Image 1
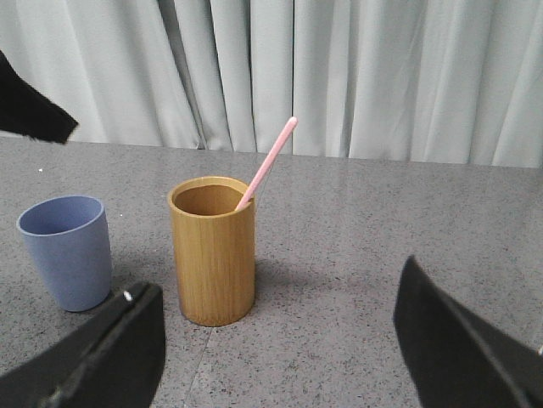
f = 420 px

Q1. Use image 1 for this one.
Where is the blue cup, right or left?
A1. left

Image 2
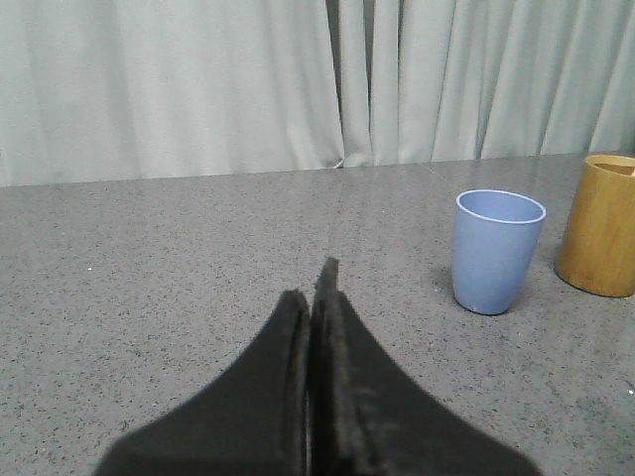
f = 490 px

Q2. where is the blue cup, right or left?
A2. right

